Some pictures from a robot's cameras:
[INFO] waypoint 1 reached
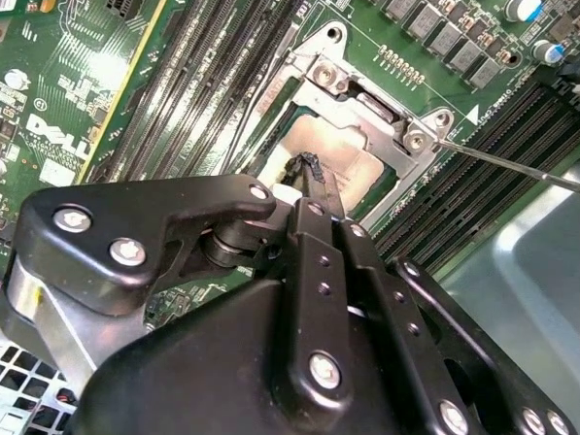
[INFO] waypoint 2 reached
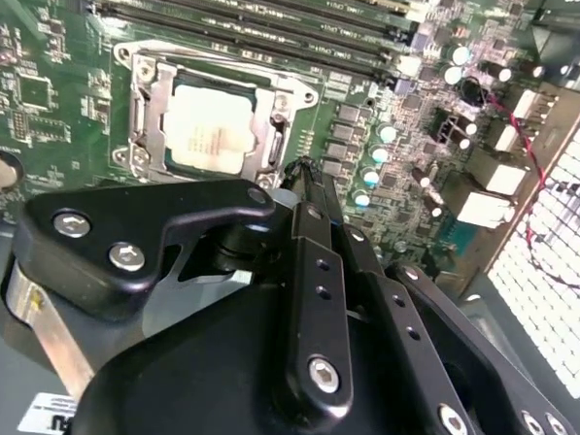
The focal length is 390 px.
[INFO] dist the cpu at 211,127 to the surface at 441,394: 16.5 centimetres
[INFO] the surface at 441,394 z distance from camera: 7.2 centimetres
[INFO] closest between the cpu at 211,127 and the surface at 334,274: the surface at 334,274
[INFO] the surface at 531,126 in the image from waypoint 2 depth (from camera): 19.5 centimetres
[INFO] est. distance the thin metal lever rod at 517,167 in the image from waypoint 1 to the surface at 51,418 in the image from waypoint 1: 27.1 centimetres
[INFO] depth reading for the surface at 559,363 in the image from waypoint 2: 16.0 centimetres
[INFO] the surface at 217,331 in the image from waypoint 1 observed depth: 7.1 centimetres
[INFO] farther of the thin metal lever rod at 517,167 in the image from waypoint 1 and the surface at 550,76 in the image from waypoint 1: the surface at 550,76 in the image from waypoint 1
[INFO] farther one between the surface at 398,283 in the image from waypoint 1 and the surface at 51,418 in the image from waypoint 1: the surface at 51,418 in the image from waypoint 1
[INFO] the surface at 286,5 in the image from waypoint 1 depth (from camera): 13.6 centimetres
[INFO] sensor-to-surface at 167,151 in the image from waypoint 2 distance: 20.8 centimetres
